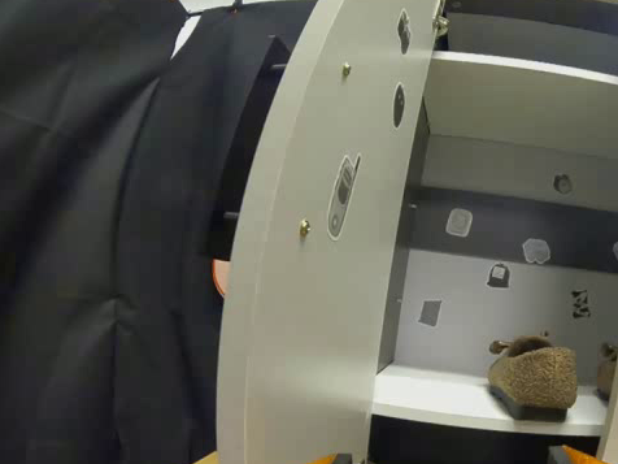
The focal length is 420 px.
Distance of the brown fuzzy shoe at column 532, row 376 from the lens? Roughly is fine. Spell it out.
Thirty-two centimetres.
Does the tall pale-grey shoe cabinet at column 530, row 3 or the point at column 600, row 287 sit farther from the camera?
The point at column 600, row 287.
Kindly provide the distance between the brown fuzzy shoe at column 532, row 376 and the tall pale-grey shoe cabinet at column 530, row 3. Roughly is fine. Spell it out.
Fifty-six centimetres.
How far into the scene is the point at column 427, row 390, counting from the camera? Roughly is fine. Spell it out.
Forty-four centimetres.
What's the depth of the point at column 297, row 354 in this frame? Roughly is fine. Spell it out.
Twenty-one centimetres.
